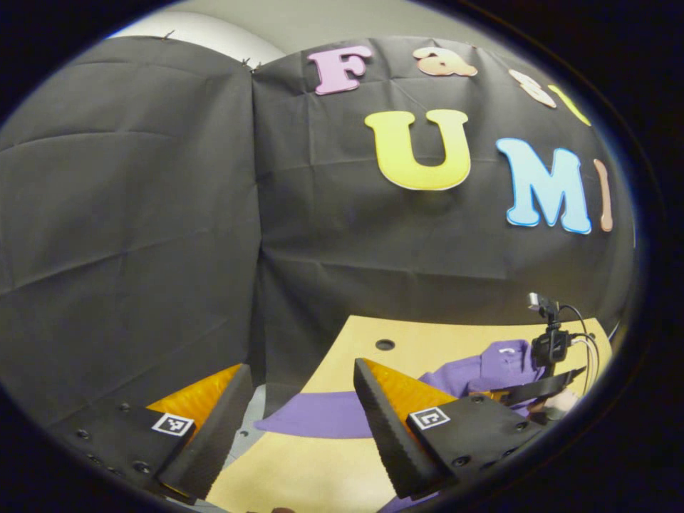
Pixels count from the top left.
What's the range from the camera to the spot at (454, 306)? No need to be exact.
The camera is separated from the spot at (454, 306) by 71 cm.
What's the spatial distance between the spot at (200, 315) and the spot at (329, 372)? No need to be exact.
The real-world distance between the spot at (200, 315) and the spot at (329, 372) is approximately 51 cm.
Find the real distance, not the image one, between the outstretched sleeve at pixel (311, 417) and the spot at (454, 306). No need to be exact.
The real-world distance between the outstretched sleeve at pixel (311, 417) and the spot at (454, 306) is approximately 60 cm.
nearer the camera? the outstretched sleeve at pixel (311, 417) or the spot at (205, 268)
Between the outstretched sleeve at pixel (311, 417) and the spot at (205, 268), the one that comes first in depth is the outstretched sleeve at pixel (311, 417).
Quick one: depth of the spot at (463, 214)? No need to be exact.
The range from the camera to the spot at (463, 214) is 67 cm.
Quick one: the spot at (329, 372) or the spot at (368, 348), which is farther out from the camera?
Out of the spot at (368, 348) and the spot at (329, 372), the one further from the camera is the spot at (368, 348).
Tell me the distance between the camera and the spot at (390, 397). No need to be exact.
The spot at (390, 397) sits 9 cm from the camera.
